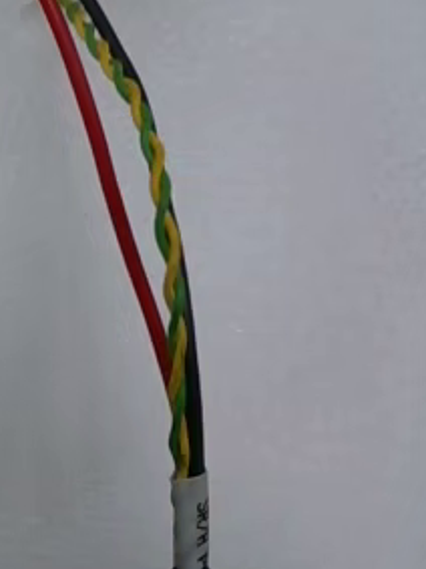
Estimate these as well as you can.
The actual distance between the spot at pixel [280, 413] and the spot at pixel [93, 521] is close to 5 centimetres.
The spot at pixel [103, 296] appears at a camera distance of 17 centimetres.
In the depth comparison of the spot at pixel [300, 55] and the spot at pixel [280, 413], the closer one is the spot at pixel [300, 55].
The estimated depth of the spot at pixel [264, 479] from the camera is 19 centimetres.
